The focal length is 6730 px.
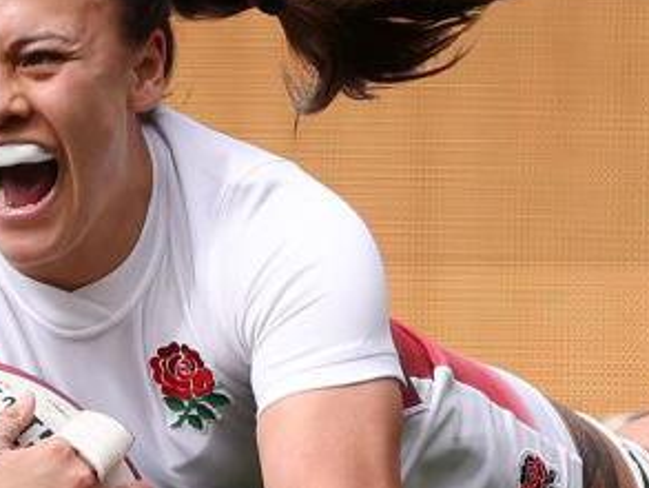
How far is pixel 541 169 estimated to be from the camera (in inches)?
557

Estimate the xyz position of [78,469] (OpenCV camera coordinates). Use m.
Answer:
(-0.26, 0.24, 7.14)

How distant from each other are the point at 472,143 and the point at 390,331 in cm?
636

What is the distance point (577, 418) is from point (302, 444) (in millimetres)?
1432

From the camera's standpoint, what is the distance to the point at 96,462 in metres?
7.16

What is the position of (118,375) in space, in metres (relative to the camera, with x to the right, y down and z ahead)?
(-0.24, 0.15, 7.78)

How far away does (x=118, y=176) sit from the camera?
7671 mm

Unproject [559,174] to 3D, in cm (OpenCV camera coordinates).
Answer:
(49, -15, 1414)

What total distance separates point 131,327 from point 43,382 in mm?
141

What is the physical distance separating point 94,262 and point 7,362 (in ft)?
0.75

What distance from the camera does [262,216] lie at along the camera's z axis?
7.68 metres

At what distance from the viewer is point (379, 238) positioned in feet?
46.3

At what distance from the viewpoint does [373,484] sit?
23.8ft

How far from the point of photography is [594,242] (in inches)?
555

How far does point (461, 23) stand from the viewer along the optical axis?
28.8 feet

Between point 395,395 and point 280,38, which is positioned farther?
point 280,38

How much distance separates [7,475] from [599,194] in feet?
23.1

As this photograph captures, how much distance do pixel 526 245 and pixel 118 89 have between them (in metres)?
6.49

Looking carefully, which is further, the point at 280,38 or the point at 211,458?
the point at 280,38

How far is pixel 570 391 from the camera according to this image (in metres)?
14.1

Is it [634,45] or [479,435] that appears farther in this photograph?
[634,45]
